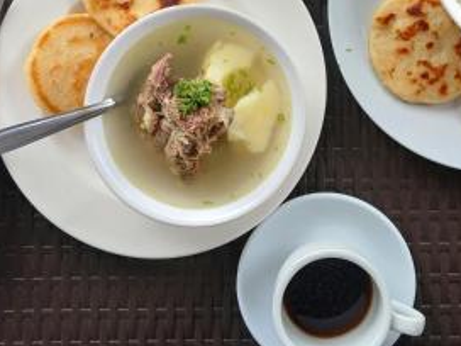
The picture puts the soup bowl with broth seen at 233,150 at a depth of 1115 millimetres.
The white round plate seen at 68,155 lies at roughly 1121 millimetres from the camera.
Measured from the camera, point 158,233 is 1121 millimetres away.
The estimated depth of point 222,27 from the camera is 1097 millimetres.
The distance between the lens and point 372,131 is 1191 millimetres.
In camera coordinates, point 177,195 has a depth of 1103 millimetres.
